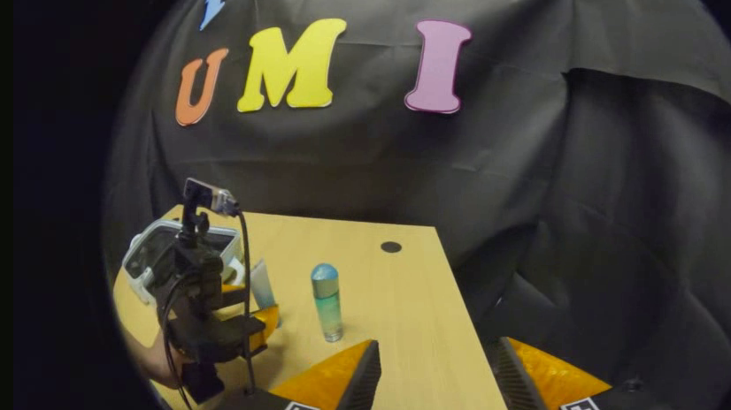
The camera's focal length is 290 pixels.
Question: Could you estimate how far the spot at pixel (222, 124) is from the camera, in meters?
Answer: 0.869 m.

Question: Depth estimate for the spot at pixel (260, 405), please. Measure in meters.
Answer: 0.074 m.

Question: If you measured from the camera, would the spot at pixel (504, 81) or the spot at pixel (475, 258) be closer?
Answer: The spot at pixel (504, 81).

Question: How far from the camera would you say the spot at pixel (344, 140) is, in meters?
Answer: 0.868 m.

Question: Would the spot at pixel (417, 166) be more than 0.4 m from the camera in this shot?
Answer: Yes.

